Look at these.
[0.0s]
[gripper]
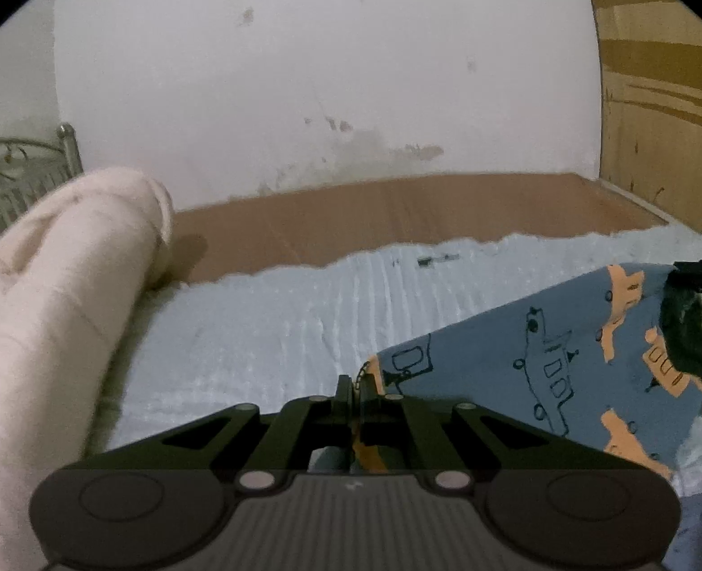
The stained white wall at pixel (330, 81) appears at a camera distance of 99.3 cm.
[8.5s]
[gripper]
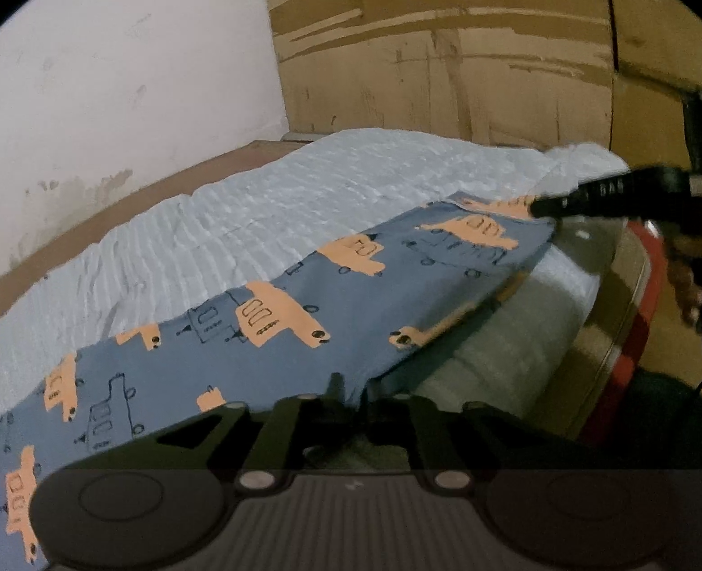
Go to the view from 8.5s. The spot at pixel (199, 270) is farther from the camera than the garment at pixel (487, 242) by 8.3 cm.
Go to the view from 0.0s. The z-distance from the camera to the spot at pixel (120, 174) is 50.0 cm.
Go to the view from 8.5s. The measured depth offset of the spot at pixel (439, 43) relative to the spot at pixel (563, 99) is 15.5 cm.
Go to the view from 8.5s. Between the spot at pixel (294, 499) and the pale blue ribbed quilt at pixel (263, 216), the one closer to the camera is the spot at pixel (294, 499).
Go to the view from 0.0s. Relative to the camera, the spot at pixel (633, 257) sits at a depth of 36.1 cm.
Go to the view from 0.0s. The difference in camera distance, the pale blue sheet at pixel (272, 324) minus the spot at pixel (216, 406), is 9.7 cm.
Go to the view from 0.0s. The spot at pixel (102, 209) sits 41.4 cm from the camera.
